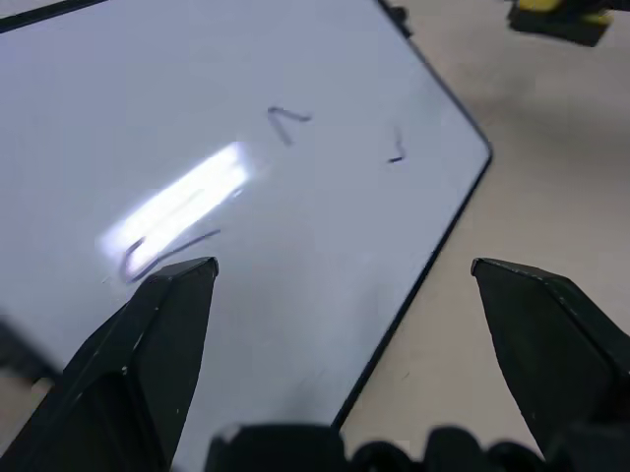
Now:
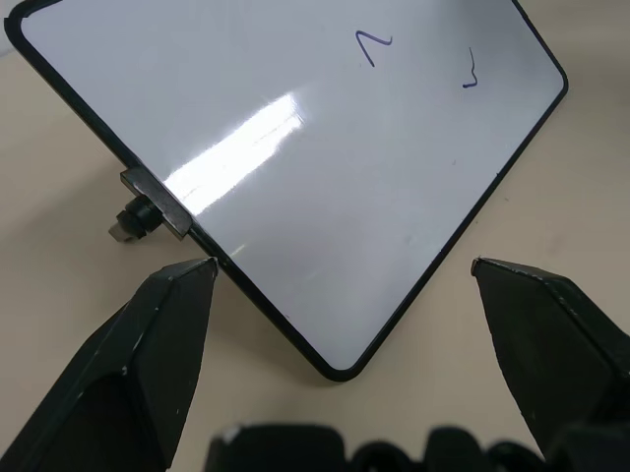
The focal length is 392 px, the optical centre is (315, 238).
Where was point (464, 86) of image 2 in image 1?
[390, 160]
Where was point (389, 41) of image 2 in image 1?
[308, 117]
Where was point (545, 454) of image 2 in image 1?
on the gripper
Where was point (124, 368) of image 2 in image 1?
on the gripper
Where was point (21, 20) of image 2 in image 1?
out of view
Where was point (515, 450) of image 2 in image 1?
on the gripper
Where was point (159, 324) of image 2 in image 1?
on the gripper
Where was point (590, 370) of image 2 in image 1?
on the gripper
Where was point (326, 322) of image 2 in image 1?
out of view
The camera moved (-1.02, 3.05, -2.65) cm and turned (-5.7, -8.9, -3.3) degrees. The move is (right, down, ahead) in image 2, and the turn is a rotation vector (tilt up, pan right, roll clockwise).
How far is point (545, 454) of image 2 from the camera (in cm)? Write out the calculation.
Match in image 1: it moves with the camera, so can't triangulate
Depth: about 7.2 cm
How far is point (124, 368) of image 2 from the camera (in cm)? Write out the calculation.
Match in image 1: it moves with the camera, so can't triangulate
Depth: about 5.8 cm
